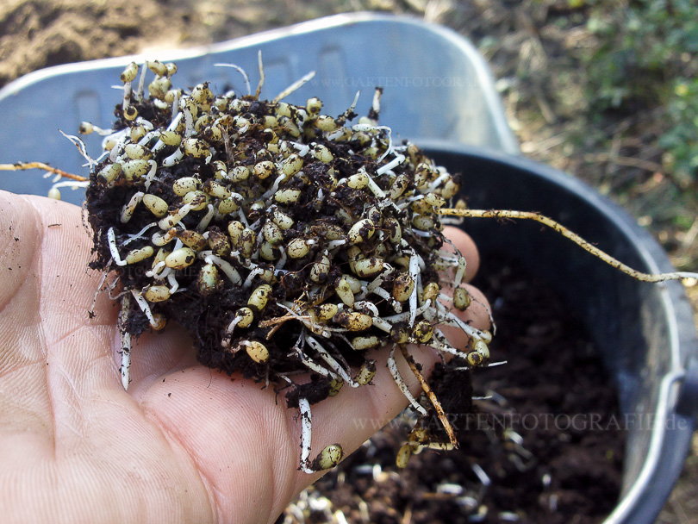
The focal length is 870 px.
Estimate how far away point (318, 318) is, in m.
0.194
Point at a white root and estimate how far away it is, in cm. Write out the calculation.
Position in the image: (125, 341)
Opposite edges: (124, 295), (126, 389)
Apparent span = sqrt((126 - 124)^2 + (389 - 295)^2) = 94 px
Physical span: about 2.2 cm
Distance from the camera = focal length * physical span / apparent span = 870 * 2.2 / 94 = 20.4 cm
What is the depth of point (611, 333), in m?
0.284
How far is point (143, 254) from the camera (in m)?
0.199
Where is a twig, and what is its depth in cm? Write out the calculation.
Position in the image: (430, 396)
Opposite edges: (401, 344), (458, 446)
Apparent span = sqrt((458 - 401)^2 + (446 - 344)^2) = 117 px
Physical span: about 2.8 cm
Distance from the camera = focal length * physical span / apparent span = 870 * 2.8 / 117 = 20.8 cm
